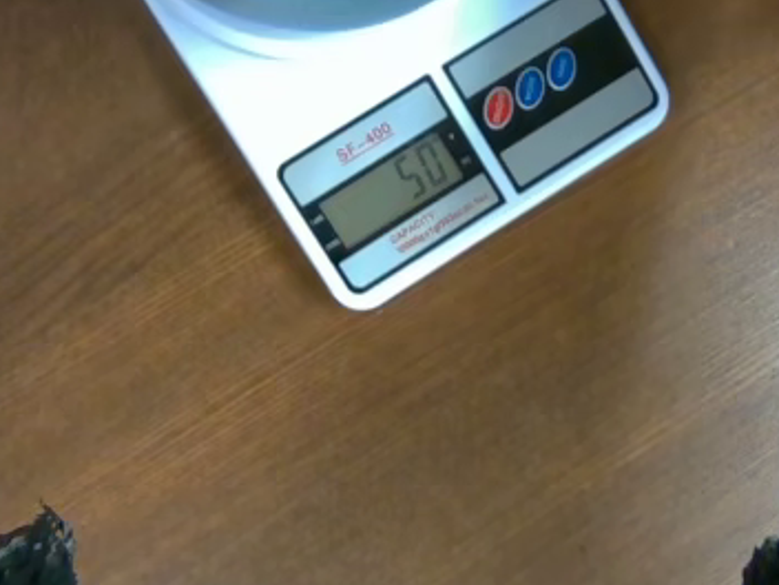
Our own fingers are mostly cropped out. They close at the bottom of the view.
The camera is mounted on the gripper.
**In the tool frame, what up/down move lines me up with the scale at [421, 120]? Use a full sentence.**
For the arm to point straight at the scale at [421, 120], its up/down shift in the gripper's own frame is 2.0 centimetres up.

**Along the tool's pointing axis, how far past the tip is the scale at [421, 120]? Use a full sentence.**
The axial distance from the jaws to the scale at [421, 120] is 20.3 centimetres.

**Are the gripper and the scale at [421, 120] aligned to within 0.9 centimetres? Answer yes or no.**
No

